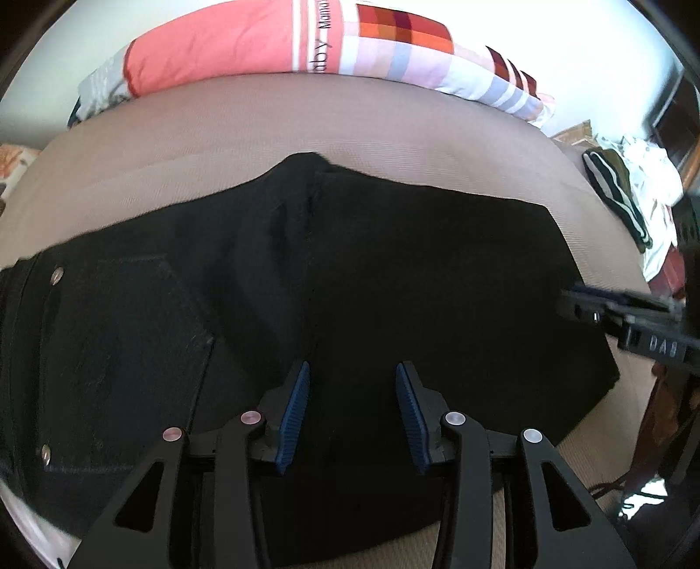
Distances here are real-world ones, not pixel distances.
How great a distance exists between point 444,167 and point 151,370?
0.296 m

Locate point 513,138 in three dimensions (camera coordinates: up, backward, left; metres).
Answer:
(0.289, -0.365, -0.300)

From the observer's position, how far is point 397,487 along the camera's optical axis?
0.106m

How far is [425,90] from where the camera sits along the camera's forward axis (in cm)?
37.7

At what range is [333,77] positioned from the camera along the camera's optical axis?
33.3 centimetres

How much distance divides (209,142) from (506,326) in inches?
11.98

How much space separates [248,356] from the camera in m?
0.123

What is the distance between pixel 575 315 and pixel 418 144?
234 millimetres

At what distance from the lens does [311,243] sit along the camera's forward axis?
0.157 meters

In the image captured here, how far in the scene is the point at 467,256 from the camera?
0.183 meters

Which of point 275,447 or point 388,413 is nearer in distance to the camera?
point 275,447

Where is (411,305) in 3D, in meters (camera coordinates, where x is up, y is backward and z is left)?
(-0.005, -0.153, -0.035)

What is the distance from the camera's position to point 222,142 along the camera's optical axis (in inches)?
8.22

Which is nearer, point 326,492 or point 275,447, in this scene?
point 275,447

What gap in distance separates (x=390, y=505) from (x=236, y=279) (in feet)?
0.472

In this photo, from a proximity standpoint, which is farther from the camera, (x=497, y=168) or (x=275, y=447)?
(x=497, y=168)

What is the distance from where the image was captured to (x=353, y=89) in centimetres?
31.5

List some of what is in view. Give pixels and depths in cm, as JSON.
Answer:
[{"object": "pants", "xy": [393, 271], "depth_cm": 16.1}]
